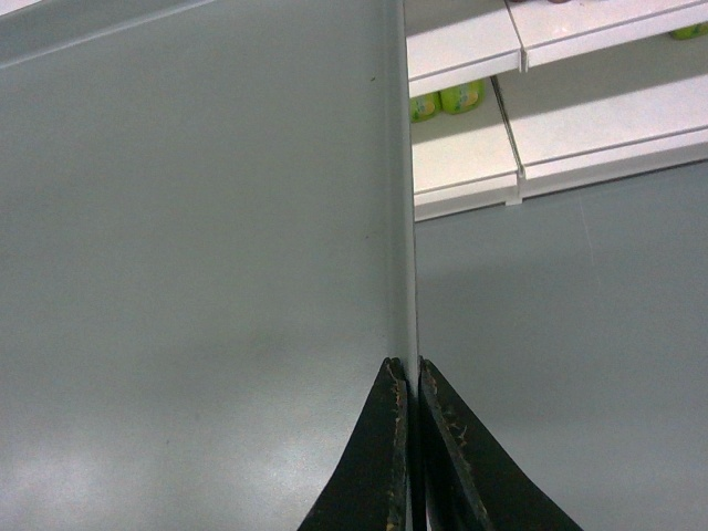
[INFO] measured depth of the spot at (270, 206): 5 inches
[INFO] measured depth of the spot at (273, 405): 4 inches
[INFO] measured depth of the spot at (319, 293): 5 inches
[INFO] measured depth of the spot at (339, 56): 6 inches
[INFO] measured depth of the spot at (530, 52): 30 inches
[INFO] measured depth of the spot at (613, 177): 39 inches
